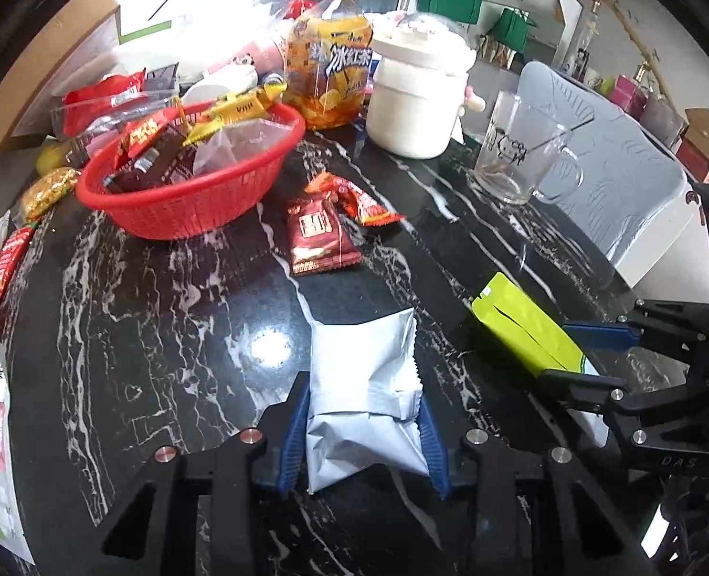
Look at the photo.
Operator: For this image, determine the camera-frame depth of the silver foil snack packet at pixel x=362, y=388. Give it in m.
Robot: around 0.092 meters
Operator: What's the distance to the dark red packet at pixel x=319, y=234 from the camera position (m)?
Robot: around 0.183 meters
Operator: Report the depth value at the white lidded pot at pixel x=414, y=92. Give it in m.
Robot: around 0.224 meters
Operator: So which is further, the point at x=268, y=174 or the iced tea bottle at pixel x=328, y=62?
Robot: the iced tea bottle at pixel x=328, y=62
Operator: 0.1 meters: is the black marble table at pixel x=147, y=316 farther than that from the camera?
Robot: yes
